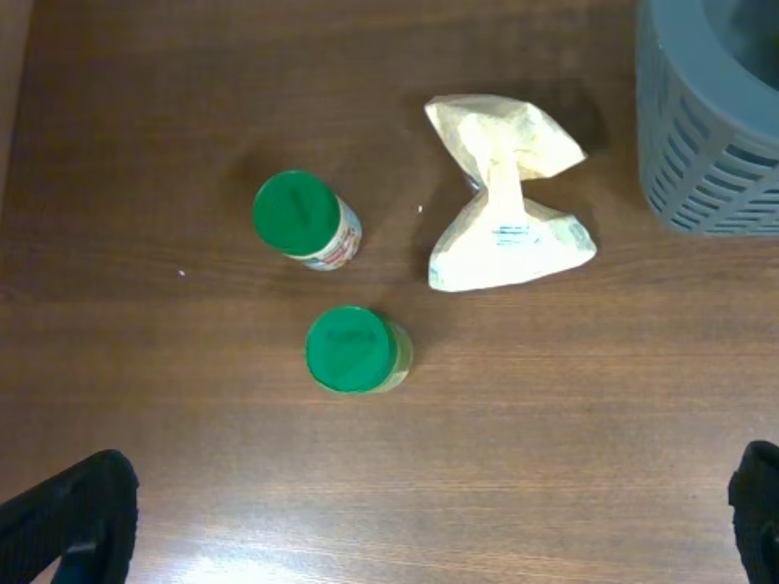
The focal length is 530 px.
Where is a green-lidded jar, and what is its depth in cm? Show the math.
Pixel: (357, 343)
Opposite edges: (360, 309), (360, 393)
Apparent size = 393 - 309 = 84 px
Actual size: about 6.2 cm
Distance from the camera = focal length * actual size / apparent size = 530 * 6.2 / 84 = 39.1 cm
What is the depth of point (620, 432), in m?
0.434
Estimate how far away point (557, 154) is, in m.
0.434
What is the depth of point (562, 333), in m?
0.453
